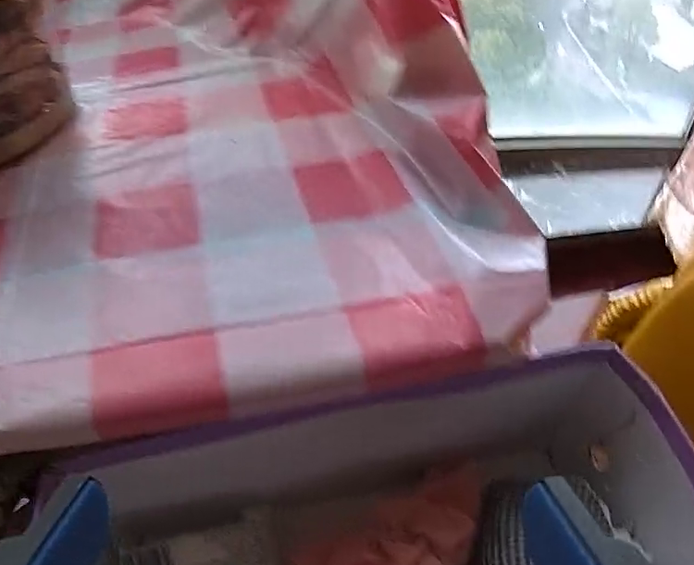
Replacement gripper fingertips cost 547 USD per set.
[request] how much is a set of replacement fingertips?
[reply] A set costs 547 USD.
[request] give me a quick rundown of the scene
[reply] A table with a shiny red-and-white checked cover sits beside a window. In front of it is an open box with a purple rim, holding a few soft-looking items. Two blue gripper tips show at the bottom corners, and something yellow is at the right edge.
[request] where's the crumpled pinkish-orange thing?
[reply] It's inside the open box at the bottom of the view.
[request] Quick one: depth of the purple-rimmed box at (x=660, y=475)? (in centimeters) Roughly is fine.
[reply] 26
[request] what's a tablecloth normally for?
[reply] It covers a table to protect it from spills and scratches and to make it look nice.
